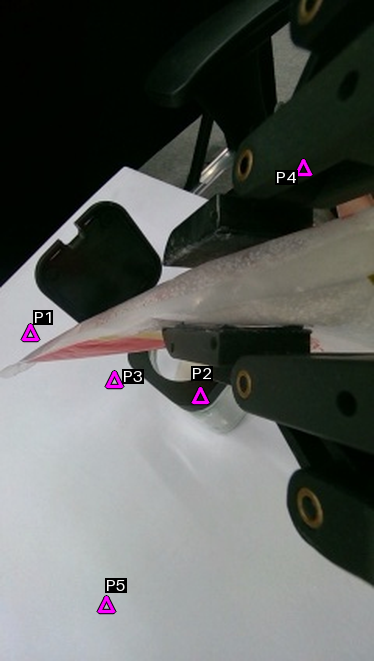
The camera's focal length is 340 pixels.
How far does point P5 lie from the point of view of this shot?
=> around 24.2 centimetres
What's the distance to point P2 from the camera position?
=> around 20.9 centimetres
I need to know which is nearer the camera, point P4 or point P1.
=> point P4
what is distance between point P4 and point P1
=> around 40.9 centimetres
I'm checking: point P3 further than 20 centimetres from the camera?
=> yes
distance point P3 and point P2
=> around 15.0 centimetres
